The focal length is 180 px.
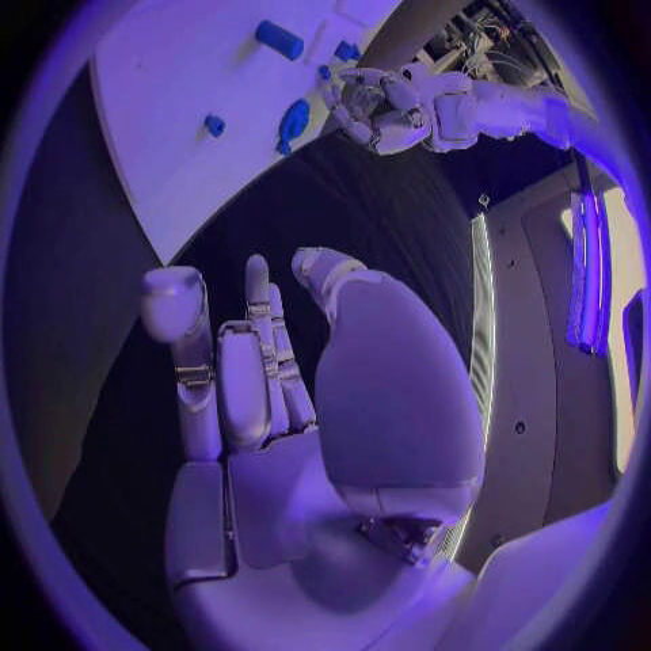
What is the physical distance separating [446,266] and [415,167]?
0.748 meters

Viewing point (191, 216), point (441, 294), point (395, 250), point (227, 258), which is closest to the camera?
point (191, 216)

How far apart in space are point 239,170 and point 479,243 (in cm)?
309.8

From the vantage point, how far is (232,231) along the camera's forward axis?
24.2cm

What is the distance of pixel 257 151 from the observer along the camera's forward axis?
20.2 centimetres

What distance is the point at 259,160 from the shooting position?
0.740 feet

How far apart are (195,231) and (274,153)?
165 mm

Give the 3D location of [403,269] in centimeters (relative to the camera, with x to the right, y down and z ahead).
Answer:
(46.9, -25.1, 95.2)

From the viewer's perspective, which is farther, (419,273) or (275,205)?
(419,273)

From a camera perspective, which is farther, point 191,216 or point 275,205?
point 275,205

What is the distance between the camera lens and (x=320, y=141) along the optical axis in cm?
38.6

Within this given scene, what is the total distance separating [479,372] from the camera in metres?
1.479

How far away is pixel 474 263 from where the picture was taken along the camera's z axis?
193.6 cm

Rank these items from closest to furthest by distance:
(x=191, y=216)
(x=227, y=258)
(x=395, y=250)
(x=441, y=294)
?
(x=191, y=216)
(x=227, y=258)
(x=395, y=250)
(x=441, y=294)

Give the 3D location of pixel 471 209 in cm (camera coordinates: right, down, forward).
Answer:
(228.7, -140.1, 198.5)

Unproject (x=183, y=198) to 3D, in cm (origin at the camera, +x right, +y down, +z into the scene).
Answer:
(-14.4, -10.5, 14.0)

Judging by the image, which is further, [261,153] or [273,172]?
[273,172]

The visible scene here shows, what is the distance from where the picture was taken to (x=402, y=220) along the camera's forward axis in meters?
0.989

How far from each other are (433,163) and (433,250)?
1.162 meters

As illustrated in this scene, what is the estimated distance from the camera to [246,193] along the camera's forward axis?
249mm

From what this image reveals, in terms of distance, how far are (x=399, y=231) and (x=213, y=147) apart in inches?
41.34

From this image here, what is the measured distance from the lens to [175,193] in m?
0.124

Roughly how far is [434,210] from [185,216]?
1807mm
